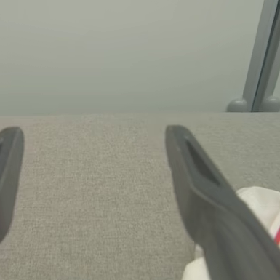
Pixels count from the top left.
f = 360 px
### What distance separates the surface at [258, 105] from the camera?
The camera is 0.823 m from the surface at [258, 105].

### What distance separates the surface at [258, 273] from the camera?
The camera is 0.067 m from the surface at [258, 273].

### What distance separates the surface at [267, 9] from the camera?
The camera is 0.687 m from the surface at [267, 9].

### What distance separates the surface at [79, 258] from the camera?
The camera is 0.254 m from the surface at [79, 258].

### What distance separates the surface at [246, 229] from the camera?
The camera is 0.075 m from the surface at [246, 229].

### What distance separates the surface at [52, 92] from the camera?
The camera is 0.707 m from the surface at [52, 92].

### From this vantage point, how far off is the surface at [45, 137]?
That's 0.390 m.

